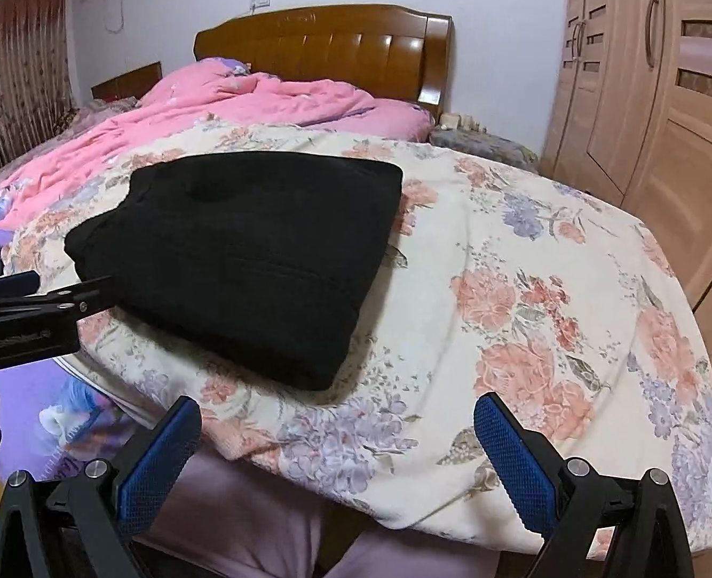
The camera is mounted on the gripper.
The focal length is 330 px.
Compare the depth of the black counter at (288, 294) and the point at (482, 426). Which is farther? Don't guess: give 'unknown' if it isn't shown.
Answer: unknown
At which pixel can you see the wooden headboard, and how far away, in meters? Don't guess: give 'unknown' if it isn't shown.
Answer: (327, 45), 1.51 m
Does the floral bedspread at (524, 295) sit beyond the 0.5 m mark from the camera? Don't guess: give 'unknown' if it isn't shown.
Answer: no
